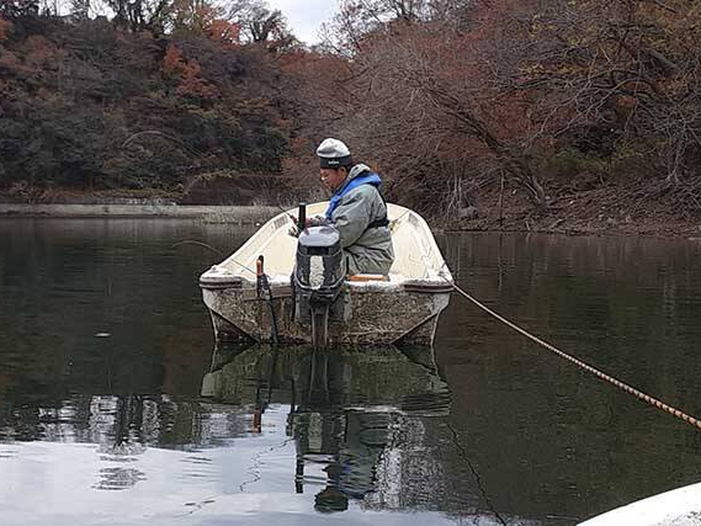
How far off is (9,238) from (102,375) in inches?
728

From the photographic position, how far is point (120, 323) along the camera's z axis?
9.03 metres

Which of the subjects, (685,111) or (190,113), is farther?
(190,113)

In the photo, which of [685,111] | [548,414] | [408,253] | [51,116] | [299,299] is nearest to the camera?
[548,414]

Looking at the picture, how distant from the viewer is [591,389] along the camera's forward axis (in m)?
6.32

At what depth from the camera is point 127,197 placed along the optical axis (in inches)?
2132

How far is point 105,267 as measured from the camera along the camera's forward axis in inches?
584

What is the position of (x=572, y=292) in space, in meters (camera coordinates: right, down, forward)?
(2.50, 0.33, 11.90)

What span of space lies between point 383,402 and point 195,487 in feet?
6.11

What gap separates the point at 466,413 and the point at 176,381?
193cm

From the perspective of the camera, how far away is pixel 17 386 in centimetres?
624

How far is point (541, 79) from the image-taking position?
84.1 ft

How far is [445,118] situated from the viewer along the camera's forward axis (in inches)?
1030

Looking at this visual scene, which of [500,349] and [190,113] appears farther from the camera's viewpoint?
[190,113]

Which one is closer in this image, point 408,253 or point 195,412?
point 195,412

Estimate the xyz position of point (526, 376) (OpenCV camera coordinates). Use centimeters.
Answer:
(112, 72, 675)

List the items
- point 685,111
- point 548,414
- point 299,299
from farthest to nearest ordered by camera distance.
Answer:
point 685,111 → point 299,299 → point 548,414

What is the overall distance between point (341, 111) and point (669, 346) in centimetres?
2644

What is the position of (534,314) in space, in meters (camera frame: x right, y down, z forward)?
(1.71, 0.48, 9.84)

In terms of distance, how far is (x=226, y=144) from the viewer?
60.5m

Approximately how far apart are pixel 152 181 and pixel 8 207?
8688 millimetres

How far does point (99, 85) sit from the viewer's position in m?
57.2

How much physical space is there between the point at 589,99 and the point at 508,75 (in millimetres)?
2154
